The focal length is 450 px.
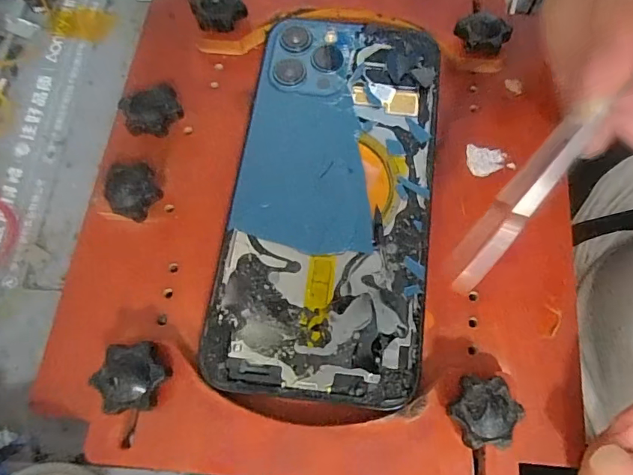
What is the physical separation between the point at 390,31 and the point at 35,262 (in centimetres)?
18.1

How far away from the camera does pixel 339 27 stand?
0.669 ft

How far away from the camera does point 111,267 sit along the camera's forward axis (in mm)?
186

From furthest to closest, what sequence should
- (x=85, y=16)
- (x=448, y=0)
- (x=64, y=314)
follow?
(x=85, y=16) > (x=448, y=0) > (x=64, y=314)

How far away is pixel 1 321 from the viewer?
0.189m

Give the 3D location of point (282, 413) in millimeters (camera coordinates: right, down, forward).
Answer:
(-11, 59, 157)

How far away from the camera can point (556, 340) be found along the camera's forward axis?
0.165 metres

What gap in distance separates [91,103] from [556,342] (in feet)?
0.744

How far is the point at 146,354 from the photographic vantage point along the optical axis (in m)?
0.157

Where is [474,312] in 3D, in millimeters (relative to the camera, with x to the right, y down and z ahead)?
(61, 29, 170)

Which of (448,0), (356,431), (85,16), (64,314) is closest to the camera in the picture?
(356,431)

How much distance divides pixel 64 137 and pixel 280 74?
0.335 ft

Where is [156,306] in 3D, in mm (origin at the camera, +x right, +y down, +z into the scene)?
(-60, 26, 180)

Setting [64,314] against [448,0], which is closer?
[64,314]

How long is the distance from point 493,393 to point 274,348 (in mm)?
75

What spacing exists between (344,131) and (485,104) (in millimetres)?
67

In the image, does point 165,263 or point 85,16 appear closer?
point 165,263

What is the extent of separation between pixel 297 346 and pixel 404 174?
7.9 cm

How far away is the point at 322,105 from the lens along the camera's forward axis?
0.193 meters

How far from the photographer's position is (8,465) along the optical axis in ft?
0.559

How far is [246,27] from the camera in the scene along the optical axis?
0.666ft

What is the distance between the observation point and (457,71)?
0.202 meters

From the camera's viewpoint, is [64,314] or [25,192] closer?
[64,314]
